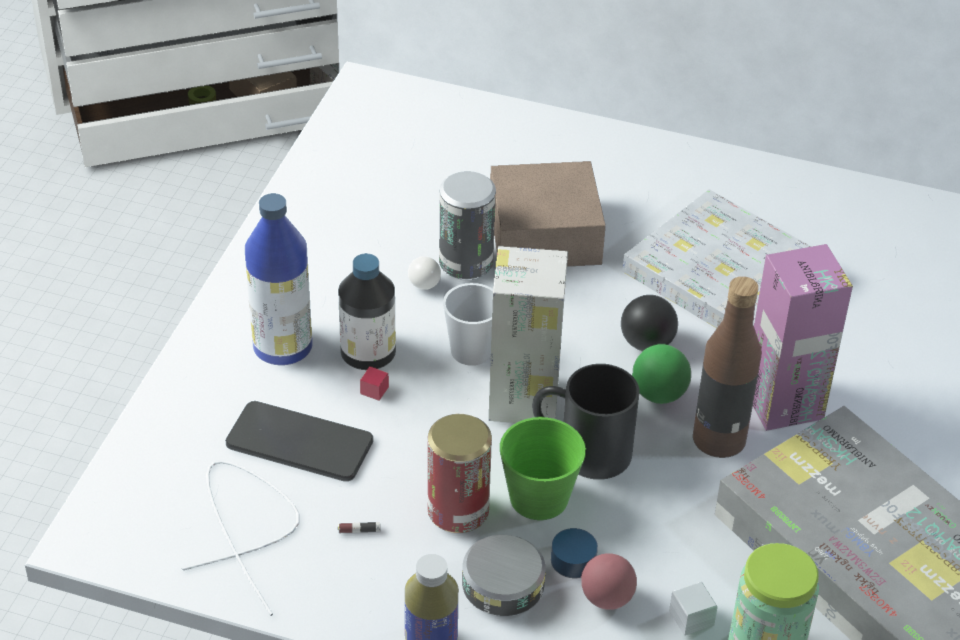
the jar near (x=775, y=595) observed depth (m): 1.79
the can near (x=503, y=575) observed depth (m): 1.92
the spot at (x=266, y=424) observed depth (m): 2.10
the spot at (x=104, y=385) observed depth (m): 3.04
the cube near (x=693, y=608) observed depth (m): 1.90
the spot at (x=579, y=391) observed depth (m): 2.06
